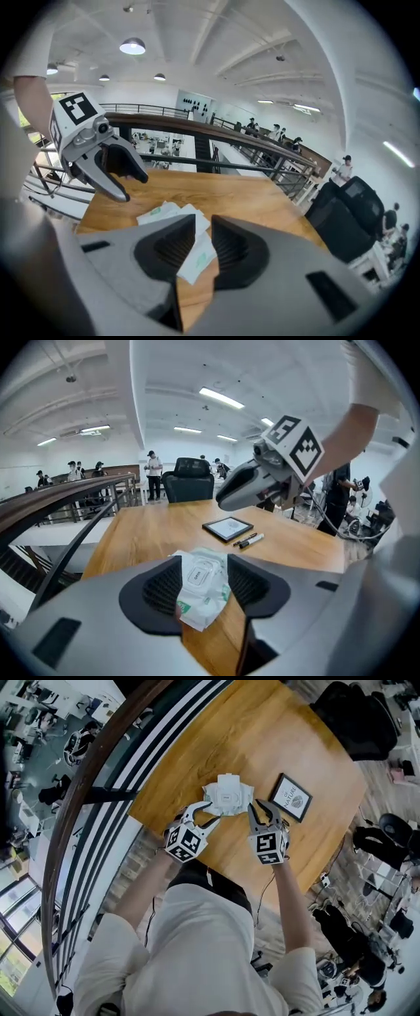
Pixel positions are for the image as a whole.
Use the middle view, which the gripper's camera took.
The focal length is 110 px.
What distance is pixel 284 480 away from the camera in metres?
0.134

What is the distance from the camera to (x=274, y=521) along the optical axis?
1.919 ft

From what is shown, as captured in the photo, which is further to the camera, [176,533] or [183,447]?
[183,447]

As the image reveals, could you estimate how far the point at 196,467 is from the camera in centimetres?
95.0

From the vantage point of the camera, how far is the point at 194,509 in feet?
2.420

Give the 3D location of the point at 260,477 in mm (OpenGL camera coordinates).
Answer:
(82, 49, -160)

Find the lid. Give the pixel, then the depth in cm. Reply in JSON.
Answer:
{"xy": [195, 574], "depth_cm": 20.5}

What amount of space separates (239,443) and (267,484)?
23.499 feet

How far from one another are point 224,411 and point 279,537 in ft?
16.282

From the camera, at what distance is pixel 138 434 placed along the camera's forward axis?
7.803 feet

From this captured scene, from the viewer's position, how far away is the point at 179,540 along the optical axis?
38.3 cm

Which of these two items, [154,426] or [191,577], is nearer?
[191,577]

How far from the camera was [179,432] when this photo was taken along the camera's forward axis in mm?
4877

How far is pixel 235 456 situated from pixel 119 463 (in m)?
6.566

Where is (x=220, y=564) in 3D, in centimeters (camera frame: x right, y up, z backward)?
(2.5, -13.5, -23.8)

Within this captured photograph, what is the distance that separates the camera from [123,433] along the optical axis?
144.10 inches

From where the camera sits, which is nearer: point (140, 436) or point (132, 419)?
point (132, 419)

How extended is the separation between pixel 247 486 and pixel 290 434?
3.99 inches
